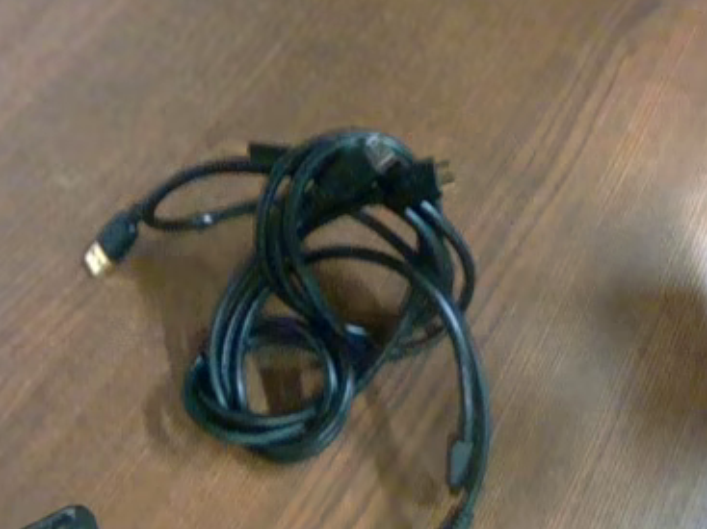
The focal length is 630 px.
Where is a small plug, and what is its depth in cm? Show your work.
Location: (118, 235)
Opposite edges: (88, 267), (135, 220)
Apparent span = √((135 − 88)² + (267 − 220)²) = 66 px
Actual span ≈ 3.3 cm
Distance from the camera = focal length × actual span ÷ apparent span = 630 × 3.3 ÷ 66 = 31.5 cm
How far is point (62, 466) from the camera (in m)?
0.266
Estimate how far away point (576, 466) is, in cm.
27.6
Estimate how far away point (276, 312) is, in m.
0.291
